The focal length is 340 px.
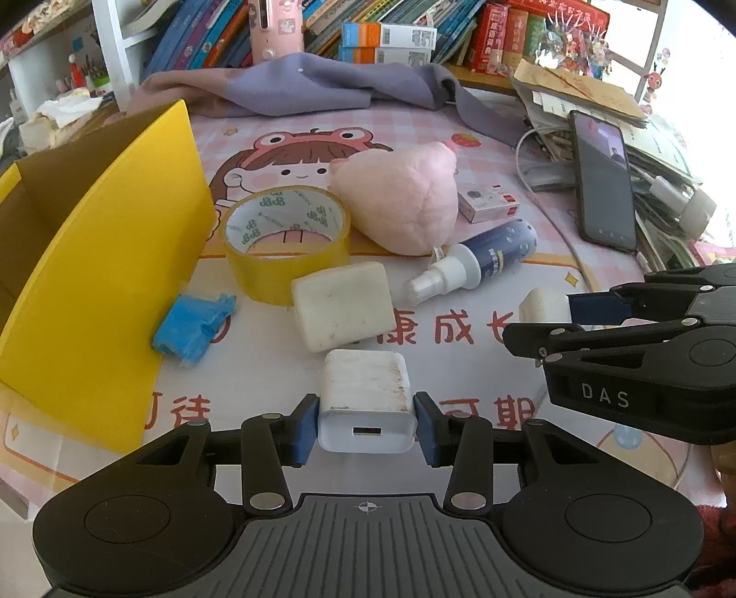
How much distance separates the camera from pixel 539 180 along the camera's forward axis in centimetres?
31.4

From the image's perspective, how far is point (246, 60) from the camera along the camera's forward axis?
1.491ft

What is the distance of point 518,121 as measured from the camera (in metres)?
0.408

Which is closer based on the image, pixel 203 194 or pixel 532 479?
pixel 532 479

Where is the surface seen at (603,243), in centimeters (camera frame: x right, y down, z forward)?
(22.9, -7.3, 27.5)

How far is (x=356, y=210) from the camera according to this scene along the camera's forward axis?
8.96 inches

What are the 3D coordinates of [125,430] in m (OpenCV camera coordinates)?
(-0.139, 0.064, 0.151)

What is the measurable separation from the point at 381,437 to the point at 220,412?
0.106 m

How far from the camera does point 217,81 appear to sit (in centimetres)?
35.2

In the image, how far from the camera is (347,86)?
0.395 meters

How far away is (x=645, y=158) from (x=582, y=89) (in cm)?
12.1

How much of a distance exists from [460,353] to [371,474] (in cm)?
9.2

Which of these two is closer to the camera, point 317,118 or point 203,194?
point 203,194

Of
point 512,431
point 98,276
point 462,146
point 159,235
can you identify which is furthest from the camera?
point 462,146

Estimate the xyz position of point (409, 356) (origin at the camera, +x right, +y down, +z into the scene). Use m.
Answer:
(0.024, 0.024, 0.208)

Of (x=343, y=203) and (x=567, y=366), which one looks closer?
(x=567, y=366)

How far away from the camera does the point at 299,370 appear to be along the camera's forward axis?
0.200m

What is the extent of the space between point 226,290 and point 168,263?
0.048 metres

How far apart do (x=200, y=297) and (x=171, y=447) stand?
170 millimetres

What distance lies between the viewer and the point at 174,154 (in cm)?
18.6

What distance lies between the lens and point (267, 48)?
0.381 metres

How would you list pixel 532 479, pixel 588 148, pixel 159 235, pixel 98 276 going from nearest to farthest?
pixel 532 479 → pixel 98 276 → pixel 159 235 → pixel 588 148

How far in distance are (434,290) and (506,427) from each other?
0.315 feet
